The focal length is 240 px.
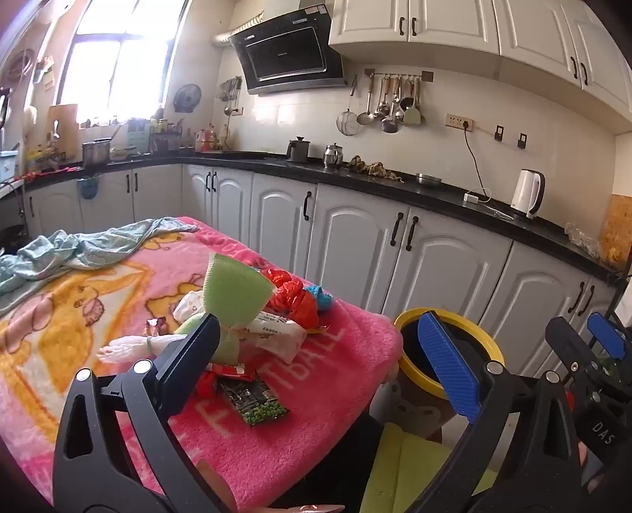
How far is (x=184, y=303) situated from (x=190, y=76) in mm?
2482

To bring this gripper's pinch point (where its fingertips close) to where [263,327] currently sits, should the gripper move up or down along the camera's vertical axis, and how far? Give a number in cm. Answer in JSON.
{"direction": "down", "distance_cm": 5.6}

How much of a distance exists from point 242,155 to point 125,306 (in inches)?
54.17

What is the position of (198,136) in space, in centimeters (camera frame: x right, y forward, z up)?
(-107.6, 185.6, 104.8)

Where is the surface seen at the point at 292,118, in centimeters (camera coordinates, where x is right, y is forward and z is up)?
(-17.2, 158.7, 96.9)

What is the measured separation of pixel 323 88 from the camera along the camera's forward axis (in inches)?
54.55

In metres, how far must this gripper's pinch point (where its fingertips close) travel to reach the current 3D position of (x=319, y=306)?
0.261

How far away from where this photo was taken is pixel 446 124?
41.55 inches

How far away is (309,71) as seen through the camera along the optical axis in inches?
50.47

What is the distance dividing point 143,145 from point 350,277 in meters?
2.006

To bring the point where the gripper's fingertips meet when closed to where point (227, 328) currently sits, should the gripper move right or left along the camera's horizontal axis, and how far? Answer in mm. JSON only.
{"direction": "left", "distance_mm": 100}

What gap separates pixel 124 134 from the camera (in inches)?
55.08

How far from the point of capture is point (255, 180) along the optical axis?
1175mm

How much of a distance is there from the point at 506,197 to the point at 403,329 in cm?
105.3

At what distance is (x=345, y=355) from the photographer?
0.317 meters

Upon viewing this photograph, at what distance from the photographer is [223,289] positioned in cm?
25.6

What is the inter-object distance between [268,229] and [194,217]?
783 mm

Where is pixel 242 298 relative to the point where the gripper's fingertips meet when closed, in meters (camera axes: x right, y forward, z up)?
(-0.083, 0.134, -0.019)

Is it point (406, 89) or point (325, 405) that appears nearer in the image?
point (325, 405)

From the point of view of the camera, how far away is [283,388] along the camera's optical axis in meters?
0.253

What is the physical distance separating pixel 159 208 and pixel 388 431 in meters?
1.861

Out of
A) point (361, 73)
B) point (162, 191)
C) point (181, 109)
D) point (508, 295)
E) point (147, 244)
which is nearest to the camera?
point (147, 244)

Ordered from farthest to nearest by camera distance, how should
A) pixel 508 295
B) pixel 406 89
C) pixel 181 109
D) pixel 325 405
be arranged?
pixel 181 109 > pixel 406 89 > pixel 508 295 > pixel 325 405

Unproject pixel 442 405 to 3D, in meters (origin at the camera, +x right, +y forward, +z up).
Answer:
(0.226, 0.326, -0.275)

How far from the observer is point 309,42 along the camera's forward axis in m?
1.090

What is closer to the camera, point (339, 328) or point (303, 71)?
point (339, 328)

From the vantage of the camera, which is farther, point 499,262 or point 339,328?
point 499,262
